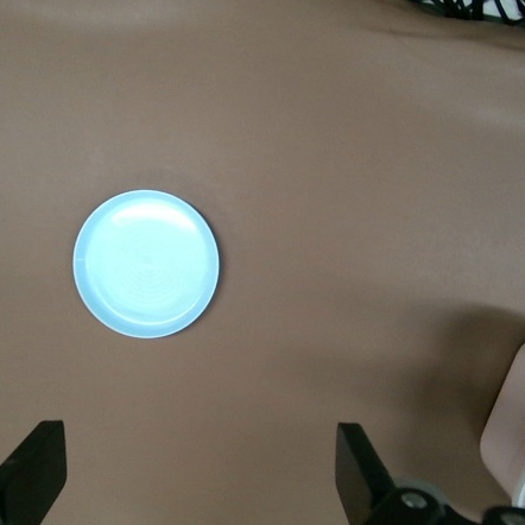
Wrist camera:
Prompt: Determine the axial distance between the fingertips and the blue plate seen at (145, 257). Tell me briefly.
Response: Around 0.425 meters to go.

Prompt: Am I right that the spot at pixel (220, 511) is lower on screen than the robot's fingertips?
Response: Yes.

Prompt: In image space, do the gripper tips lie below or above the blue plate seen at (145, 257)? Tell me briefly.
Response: In the image, the gripper tips are below the blue plate seen at (145, 257).

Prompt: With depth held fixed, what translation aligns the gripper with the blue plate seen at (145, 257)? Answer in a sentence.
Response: The move is 0.097 meters to the left and 0.047 meters up.

